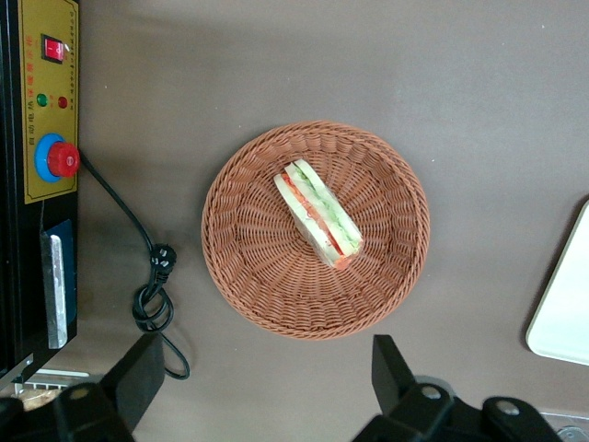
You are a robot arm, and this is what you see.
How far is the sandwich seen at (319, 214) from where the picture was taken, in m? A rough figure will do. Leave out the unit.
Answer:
0.41
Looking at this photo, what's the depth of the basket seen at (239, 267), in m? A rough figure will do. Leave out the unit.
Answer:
0.51
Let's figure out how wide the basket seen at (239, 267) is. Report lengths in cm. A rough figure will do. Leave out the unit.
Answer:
29
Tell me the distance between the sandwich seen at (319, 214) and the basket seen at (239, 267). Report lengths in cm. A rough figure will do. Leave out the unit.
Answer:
16
